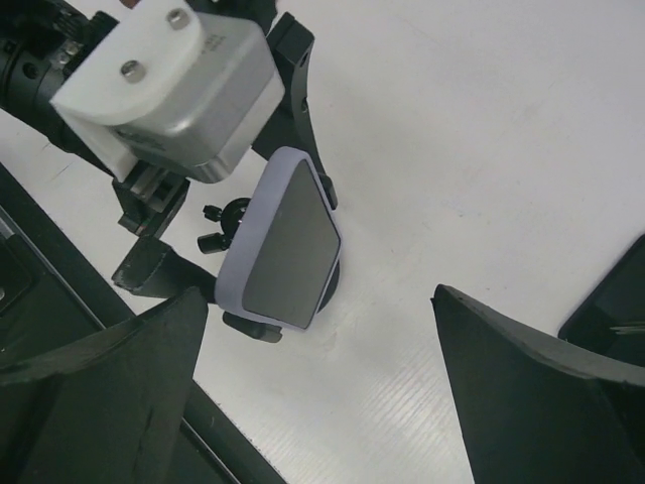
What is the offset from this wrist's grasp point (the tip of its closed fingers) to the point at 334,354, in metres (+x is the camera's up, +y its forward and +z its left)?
(-0.085, 0.226, -0.011)

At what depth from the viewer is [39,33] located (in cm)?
15.5

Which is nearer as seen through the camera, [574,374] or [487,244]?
[574,374]

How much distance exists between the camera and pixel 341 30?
461 mm

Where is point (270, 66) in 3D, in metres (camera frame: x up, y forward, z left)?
(0.054, 0.117, 0.016)

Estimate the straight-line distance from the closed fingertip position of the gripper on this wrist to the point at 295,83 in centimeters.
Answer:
10.9

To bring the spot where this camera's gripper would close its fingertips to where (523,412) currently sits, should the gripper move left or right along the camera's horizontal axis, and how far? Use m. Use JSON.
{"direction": "right", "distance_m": 0.044}

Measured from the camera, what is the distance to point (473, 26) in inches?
17.71

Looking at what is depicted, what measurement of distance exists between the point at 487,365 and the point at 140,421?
8.8 cm

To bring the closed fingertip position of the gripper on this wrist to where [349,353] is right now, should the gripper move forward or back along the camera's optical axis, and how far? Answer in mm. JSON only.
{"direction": "forward", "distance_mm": 225}

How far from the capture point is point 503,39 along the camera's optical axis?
0.443 meters

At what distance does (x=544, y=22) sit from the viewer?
1.460ft

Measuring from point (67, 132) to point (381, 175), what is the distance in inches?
11.86

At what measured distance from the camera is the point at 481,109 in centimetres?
42.5

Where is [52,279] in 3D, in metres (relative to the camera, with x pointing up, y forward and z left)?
(-0.034, 0.409, 0.285)

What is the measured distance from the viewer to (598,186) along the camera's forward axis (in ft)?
1.300

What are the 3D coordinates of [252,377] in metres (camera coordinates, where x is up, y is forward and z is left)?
(-0.124, 0.375, 0.068)

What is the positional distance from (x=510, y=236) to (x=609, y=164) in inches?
5.16

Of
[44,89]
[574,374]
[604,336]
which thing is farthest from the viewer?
[604,336]

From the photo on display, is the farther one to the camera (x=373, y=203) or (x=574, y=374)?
(x=373, y=203)

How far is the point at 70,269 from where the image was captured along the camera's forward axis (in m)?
0.413

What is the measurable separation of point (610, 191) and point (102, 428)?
469 millimetres

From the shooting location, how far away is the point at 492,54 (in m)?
0.440

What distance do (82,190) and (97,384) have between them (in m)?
0.433

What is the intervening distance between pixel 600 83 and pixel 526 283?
241 mm

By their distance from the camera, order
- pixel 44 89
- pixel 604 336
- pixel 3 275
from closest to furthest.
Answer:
pixel 44 89 → pixel 604 336 → pixel 3 275

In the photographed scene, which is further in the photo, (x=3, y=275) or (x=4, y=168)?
(x=4, y=168)
